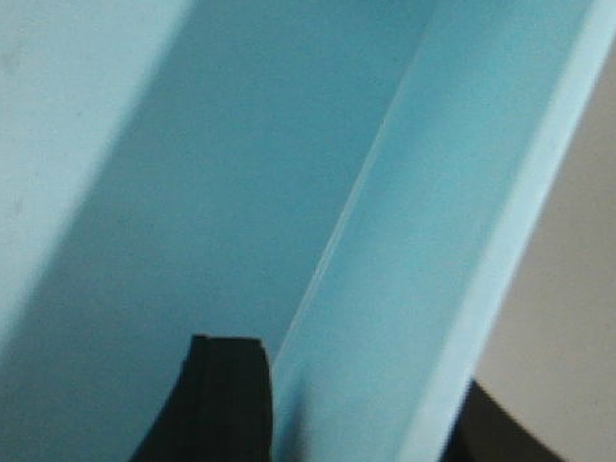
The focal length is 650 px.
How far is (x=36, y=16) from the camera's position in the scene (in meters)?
0.156

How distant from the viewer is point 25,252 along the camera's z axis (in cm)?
14.8

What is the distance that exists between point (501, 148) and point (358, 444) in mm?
43

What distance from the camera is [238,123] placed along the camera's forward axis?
15.8 centimetres

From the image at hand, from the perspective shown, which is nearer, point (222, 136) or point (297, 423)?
point (297, 423)

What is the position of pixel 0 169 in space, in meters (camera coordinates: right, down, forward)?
(-0.070, -0.014, 0.151)

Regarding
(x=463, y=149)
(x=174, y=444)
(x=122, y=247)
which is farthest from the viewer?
(x=122, y=247)

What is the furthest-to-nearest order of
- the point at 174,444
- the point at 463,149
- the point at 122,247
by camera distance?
1. the point at 122,247
2. the point at 463,149
3. the point at 174,444

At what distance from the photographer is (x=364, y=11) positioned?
0.184 metres

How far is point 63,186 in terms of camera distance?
148 mm

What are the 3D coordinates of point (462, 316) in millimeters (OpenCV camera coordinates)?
(18, 10, 74)

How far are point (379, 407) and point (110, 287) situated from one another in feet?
0.304

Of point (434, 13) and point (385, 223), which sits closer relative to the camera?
point (385, 223)

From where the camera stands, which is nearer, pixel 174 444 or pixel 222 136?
pixel 174 444

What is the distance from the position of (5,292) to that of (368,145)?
93 mm

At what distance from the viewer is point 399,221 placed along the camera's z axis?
0.414 ft

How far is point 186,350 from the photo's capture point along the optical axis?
0.177m

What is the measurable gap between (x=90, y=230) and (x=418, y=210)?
79 millimetres

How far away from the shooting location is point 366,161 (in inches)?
6.55

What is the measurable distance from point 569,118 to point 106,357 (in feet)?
0.409

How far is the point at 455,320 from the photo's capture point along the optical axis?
0.075m

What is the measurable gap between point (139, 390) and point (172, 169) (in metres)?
0.058

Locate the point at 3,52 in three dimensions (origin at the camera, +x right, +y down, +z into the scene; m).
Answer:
(-0.072, -0.042, 0.154)
